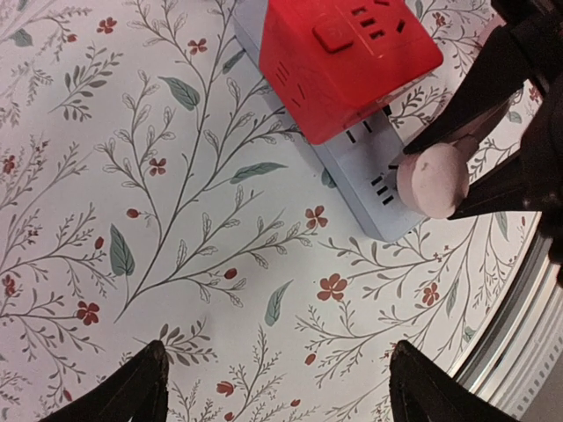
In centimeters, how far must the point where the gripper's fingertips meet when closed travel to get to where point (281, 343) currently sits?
9.2

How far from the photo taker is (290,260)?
18.1 cm

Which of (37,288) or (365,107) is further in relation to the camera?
(37,288)

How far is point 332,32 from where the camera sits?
9.8cm

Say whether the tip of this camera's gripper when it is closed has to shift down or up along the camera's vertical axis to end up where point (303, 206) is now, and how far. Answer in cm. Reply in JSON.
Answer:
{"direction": "up", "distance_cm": 5.3}

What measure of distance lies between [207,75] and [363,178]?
4.69 inches

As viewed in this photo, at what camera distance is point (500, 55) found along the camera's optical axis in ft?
0.24

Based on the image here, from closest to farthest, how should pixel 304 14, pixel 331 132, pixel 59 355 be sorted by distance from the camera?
pixel 304 14 → pixel 331 132 → pixel 59 355

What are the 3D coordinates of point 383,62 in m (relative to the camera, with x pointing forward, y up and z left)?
(0.102, 0.056, -0.040)

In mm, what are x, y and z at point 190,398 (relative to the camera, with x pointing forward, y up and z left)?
(169, -130, 60)

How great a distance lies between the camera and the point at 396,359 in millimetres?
90

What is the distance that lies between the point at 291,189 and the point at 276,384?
130 mm

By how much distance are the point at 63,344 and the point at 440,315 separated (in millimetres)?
276

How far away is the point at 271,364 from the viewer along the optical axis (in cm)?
17.7

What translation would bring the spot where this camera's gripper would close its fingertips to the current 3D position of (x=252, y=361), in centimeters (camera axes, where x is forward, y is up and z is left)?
(8.3, -4.7, 1.8)

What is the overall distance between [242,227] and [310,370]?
106 mm

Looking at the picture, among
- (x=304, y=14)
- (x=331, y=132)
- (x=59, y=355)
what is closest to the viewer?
(x=304, y=14)

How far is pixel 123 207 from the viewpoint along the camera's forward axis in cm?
17.0

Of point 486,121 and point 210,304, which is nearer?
point 486,121

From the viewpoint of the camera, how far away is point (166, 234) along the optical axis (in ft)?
0.57

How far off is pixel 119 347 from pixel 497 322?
0.30m

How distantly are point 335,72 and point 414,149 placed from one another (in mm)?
56

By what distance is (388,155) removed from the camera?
16.3 centimetres

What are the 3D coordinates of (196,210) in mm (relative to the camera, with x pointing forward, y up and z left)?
(176, -2, 50)

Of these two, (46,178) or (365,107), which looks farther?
(46,178)

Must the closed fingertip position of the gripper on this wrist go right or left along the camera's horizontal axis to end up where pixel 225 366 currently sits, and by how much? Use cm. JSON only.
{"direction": "left", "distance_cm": 3.5}

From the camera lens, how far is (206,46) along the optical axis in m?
0.18
